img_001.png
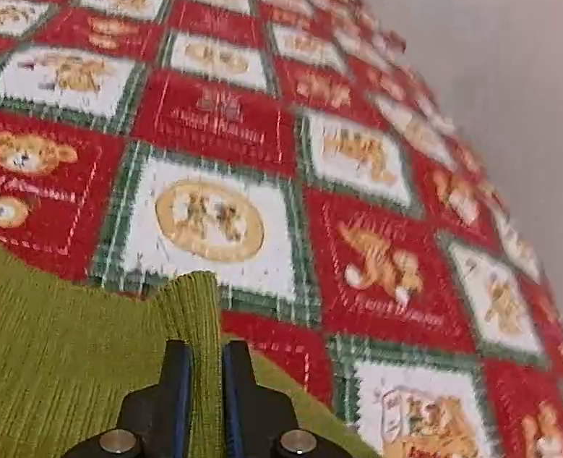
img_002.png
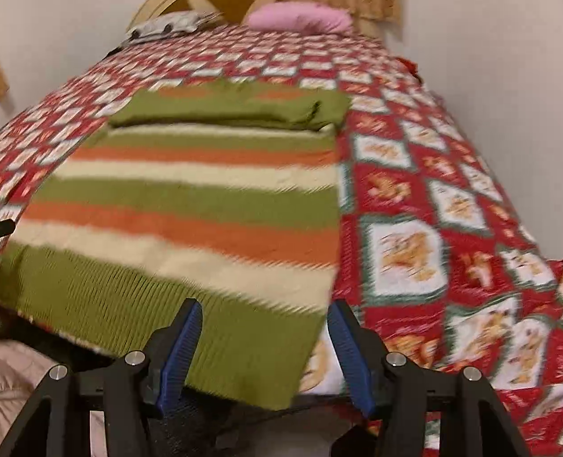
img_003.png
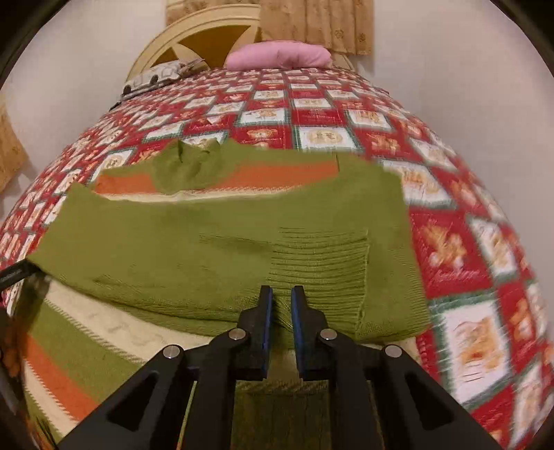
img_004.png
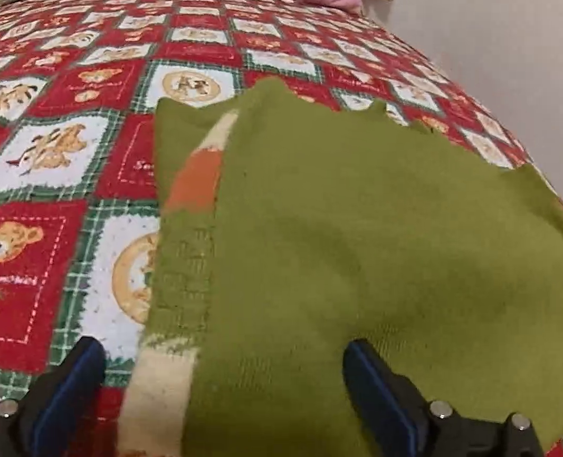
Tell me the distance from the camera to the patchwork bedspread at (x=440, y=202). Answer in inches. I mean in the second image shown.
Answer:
11.3 inches
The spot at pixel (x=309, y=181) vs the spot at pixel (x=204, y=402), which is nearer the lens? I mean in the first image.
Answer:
The spot at pixel (x=204, y=402)
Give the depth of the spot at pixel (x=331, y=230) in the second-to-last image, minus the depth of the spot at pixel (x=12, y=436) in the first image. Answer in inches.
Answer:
2.1 inches
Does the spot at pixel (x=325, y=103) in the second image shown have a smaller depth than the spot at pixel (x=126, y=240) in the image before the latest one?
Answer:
Nope
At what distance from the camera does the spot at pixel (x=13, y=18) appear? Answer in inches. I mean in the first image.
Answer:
10.4 inches
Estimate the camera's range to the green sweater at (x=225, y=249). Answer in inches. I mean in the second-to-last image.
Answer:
5.6 inches
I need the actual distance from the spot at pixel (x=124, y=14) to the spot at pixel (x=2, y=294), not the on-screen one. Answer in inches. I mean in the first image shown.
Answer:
11.9 inches
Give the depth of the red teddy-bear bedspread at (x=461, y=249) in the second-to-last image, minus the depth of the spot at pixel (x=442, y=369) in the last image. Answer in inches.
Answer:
1.2 inches
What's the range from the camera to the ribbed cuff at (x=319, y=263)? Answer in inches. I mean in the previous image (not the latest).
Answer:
5.0 inches
